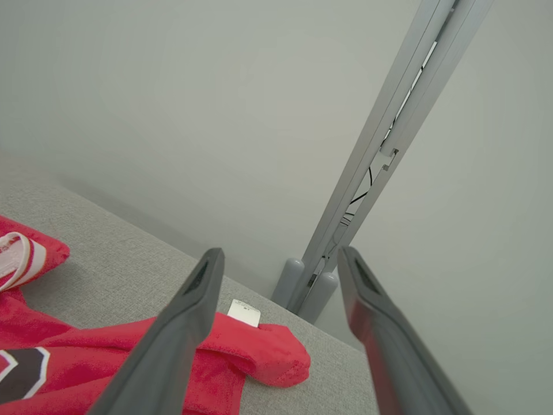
(1) Let me know the depth of the grey post seen at (387, 156). A rough figure will do.
Solution: 43 cm
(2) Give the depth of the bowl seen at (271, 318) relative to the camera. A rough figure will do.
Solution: There isn't a bowl in this view.
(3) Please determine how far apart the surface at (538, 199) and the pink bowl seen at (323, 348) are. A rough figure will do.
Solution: I can't tell, because I don't see any pink bowl.
(4) Between the surface at (478, 398) and the surface at (455, 355), how far is it? A rough figure will do.
Solution: 11 cm
